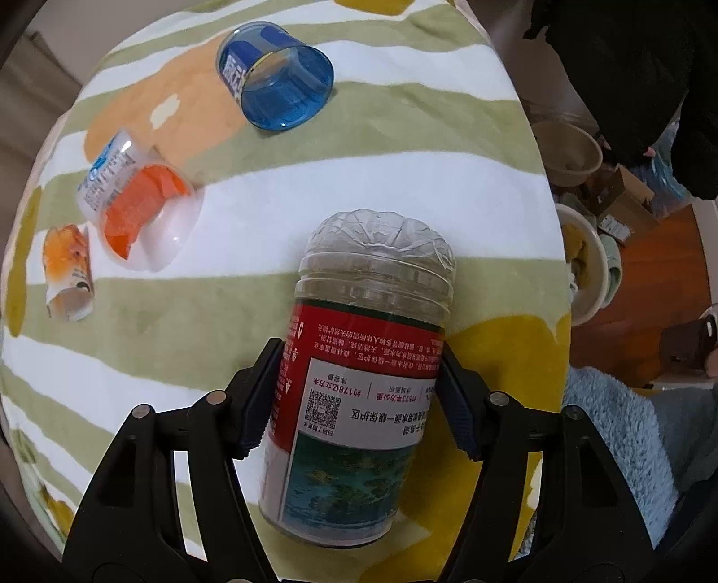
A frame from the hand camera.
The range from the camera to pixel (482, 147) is 0.15 m.
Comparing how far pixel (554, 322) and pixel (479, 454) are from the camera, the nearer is pixel (479, 454).
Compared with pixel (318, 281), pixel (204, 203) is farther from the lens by 0.08 m.
